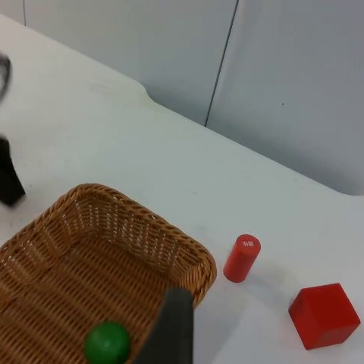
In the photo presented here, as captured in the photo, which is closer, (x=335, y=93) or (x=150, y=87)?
(x=335, y=93)

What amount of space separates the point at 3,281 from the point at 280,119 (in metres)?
0.485

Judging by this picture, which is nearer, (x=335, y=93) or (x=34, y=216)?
(x=34, y=216)

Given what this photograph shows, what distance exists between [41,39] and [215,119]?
370 mm

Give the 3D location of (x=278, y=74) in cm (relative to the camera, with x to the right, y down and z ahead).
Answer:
(14.3, -16.1, 70.7)

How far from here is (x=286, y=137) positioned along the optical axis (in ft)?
2.499

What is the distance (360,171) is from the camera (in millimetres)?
731

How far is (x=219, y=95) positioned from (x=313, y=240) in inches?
11.47

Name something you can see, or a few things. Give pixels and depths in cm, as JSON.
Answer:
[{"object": "ball", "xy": [107, 343], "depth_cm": 42.7}, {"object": "basket", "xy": [112, 199], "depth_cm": 53.7}, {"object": "cylinder", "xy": [242, 258], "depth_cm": 53.1}]

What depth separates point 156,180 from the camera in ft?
2.178

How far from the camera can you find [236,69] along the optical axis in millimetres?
736

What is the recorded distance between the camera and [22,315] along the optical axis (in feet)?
1.554

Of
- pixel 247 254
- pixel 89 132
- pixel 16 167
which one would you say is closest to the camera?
pixel 247 254

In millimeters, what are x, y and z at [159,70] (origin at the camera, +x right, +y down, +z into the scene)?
(-39, -195, 812)

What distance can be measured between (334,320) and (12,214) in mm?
396

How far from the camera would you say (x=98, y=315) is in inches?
19.24

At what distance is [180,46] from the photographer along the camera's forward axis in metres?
0.763

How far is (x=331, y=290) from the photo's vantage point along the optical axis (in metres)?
0.520
